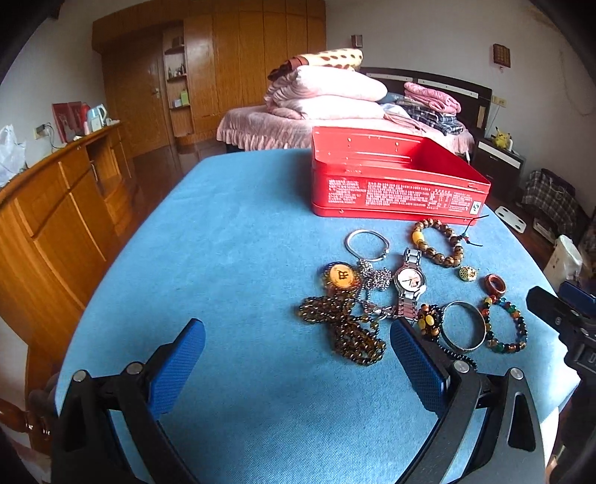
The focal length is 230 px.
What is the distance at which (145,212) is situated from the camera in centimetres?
136.2

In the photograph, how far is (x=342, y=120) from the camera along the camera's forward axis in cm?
107.4

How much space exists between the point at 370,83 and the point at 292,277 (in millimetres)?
1399

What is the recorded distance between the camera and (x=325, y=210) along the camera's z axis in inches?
10.17

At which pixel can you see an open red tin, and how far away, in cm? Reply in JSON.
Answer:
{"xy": [395, 186], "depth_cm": 23.0}

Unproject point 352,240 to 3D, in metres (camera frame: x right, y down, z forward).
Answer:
(0.056, -0.014, 0.231)

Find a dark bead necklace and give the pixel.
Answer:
(346,331)

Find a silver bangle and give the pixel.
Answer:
(462,348)

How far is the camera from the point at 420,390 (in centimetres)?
6.8

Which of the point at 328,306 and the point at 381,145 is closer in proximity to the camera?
the point at 328,306

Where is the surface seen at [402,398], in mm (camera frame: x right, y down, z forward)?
(66, 92, 113)

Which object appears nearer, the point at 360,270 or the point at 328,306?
the point at 328,306

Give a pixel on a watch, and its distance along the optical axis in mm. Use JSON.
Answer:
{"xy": [409, 281], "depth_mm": 177}

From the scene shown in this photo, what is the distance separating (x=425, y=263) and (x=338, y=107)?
45.55 inches

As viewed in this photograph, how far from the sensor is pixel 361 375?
0.129 m

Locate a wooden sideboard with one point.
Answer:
(56, 223)

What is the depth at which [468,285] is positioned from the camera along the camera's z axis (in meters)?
0.176

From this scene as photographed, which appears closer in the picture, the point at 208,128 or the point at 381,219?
the point at 381,219

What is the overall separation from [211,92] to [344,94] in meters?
2.419

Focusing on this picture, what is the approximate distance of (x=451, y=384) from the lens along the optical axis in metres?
0.057

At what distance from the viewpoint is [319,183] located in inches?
9.43

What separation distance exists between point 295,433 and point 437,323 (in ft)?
0.396
